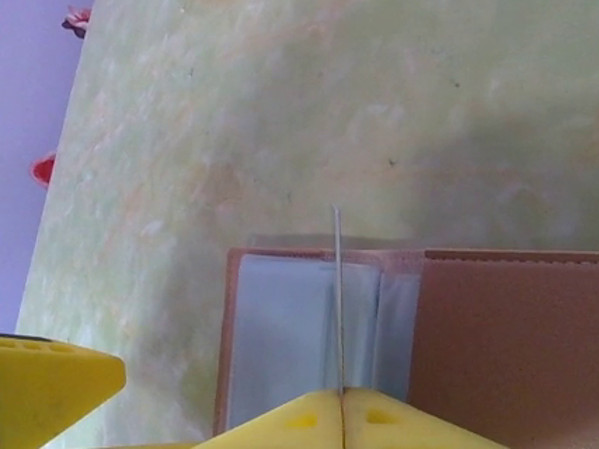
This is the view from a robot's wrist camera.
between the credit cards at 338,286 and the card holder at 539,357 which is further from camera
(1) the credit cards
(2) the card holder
1
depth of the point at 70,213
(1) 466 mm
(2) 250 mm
1
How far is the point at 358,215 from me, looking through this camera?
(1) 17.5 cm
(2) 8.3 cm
1
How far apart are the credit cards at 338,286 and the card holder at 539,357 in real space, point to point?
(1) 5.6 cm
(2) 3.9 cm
1
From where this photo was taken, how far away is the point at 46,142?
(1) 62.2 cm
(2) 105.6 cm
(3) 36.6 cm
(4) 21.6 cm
1
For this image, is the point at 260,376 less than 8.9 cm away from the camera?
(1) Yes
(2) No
2
